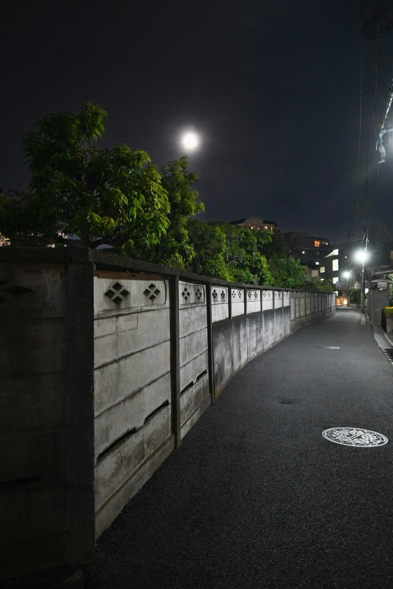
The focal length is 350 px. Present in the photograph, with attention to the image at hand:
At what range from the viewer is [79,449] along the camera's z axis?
7.84 ft

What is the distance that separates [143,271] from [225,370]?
4.49m

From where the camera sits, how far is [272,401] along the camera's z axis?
639cm

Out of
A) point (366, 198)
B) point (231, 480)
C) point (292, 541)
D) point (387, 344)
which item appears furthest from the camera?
point (366, 198)

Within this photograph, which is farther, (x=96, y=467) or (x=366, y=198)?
(x=366, y=198)

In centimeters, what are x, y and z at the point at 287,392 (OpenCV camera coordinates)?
(181, 194, 697)

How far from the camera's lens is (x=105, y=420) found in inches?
108

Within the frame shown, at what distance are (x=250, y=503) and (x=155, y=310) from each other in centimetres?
209

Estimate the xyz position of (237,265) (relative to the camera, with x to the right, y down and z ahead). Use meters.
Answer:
(3.39, -2.41, 28.98)

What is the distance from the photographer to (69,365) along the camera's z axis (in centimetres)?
237

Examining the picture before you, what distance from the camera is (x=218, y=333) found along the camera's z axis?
23.3 ft

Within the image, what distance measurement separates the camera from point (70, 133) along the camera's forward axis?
11.9 meters

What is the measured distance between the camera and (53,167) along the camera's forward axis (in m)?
12.2

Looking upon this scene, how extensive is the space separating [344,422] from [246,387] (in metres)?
2.41

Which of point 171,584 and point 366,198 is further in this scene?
point 366,198

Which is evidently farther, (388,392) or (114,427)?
(388,392)

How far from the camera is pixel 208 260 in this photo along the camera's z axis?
22.3 m

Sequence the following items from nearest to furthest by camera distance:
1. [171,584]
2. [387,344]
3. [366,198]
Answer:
[171,584], [387,344], [366,198]

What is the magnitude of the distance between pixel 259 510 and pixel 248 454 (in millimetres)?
1162

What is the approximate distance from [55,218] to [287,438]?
10.2m

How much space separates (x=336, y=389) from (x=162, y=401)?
454cm

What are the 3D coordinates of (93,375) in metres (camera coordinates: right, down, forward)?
(-0.72, 0.57, 2.45)

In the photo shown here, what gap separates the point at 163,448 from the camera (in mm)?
3987
